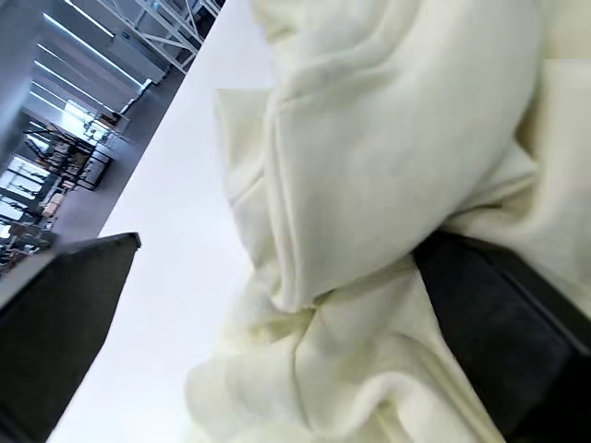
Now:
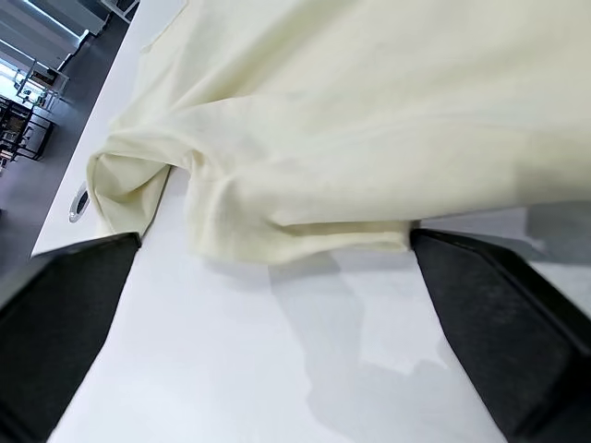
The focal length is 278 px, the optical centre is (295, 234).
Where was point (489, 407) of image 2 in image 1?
on the gripper
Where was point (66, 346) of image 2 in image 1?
on the gripper
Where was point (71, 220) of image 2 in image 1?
hidden
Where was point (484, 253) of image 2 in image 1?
on the gripper
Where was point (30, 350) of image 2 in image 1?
on the gripper
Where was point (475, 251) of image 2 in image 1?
on the gripper
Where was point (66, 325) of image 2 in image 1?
on the gripper
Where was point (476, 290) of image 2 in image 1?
on the gripper
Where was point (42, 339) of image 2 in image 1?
on the gripper
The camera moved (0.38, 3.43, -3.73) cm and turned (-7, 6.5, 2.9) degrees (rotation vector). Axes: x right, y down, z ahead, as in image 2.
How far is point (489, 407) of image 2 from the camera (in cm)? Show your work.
In image 1: it moves with the camera, so can't triangulate
Depth by eye ≈ 6.4 cm
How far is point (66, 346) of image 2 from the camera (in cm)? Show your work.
In image 1: it moves with the camera, so can't triangulate
Depth by eye ≈ 6.6 cm
